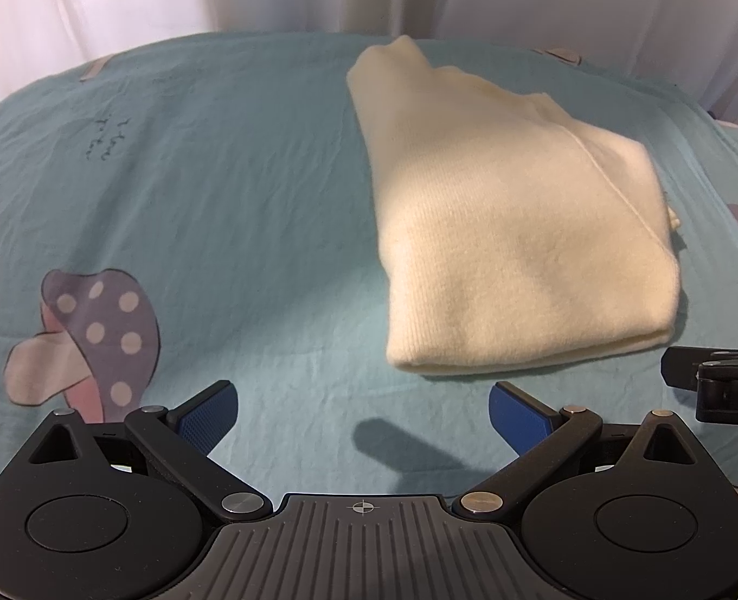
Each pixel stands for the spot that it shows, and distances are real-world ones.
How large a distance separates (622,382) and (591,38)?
0.56 meters

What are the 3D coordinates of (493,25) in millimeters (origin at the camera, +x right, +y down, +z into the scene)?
(183, -393, 469)

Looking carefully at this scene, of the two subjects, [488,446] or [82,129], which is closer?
[488,446]

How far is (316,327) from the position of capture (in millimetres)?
223

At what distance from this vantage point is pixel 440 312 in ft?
0.60

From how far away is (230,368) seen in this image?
21.1 centimetres

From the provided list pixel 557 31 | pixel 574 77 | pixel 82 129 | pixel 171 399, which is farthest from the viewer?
pixel 557 31

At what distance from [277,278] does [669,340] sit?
10.17 inches

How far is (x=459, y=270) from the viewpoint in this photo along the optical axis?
18.8 cm

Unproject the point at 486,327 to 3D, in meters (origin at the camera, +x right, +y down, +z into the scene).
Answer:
(0.054, 0.013, 0.184)

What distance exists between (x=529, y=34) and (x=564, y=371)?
526 millimetres

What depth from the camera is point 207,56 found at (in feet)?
1.26

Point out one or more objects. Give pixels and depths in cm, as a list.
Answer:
- cream knit sweater (512,231): 19.3 cm
- teal bedsheet (230,189): 27.7 cm

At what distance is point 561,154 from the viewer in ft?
0.75

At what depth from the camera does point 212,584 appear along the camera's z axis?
40 mm

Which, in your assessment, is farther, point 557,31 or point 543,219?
point 557,31

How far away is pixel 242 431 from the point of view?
19.4 centimetres

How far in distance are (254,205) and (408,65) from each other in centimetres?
16.6
